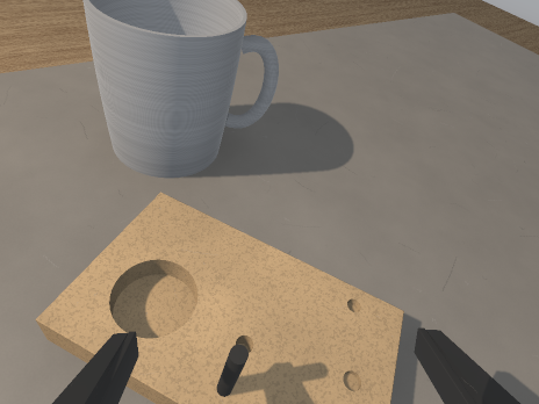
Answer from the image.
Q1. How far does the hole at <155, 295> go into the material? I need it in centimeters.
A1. 1.4 cm

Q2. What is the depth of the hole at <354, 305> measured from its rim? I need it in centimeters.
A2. 0.5 cm

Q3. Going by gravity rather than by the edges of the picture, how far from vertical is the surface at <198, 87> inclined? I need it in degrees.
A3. 2 deg

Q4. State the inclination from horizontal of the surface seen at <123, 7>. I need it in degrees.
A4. 89 deg

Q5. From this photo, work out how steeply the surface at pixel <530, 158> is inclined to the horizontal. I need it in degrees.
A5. 0 deg

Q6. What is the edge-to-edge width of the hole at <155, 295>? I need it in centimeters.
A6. 3.9 cm

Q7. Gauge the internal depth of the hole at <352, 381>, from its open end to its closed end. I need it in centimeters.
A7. 0.3 cm

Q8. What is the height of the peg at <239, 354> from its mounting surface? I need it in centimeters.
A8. 3.8 cm

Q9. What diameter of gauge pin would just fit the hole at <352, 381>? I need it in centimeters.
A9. 0.8 cm

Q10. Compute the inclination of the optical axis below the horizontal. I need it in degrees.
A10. 46 deg

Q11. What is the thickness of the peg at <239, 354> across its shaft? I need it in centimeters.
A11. 0.6 cm

